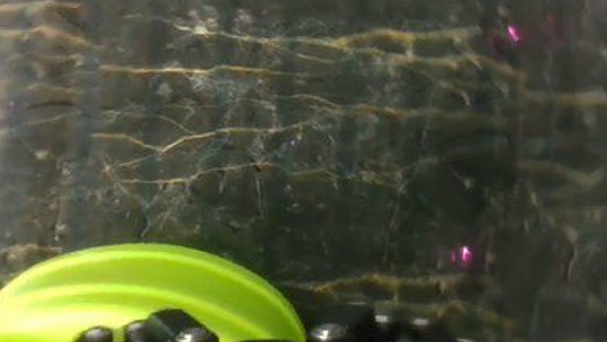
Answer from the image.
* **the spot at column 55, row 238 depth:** 428 millimetres
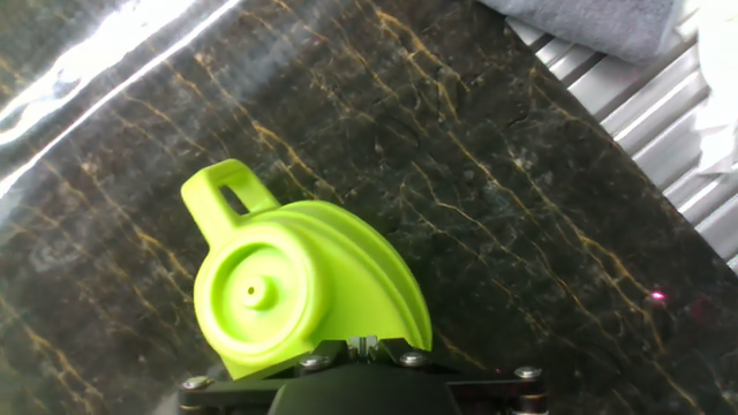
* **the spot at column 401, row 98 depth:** 457 millimetres
